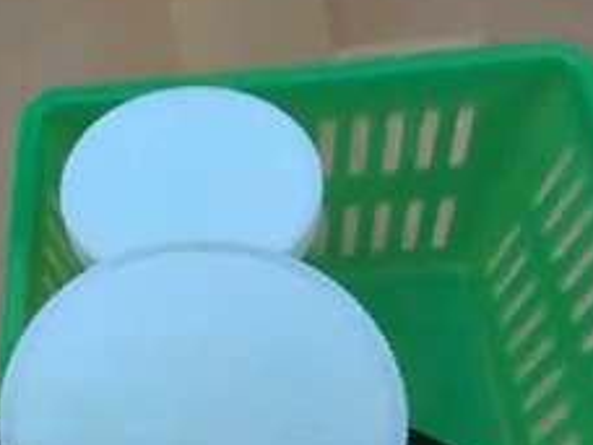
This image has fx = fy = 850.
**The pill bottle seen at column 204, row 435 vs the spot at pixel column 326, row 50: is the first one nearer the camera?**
Yes.

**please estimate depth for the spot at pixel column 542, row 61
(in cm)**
18 centimetres.

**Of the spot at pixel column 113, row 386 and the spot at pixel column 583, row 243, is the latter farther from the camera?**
Yes.

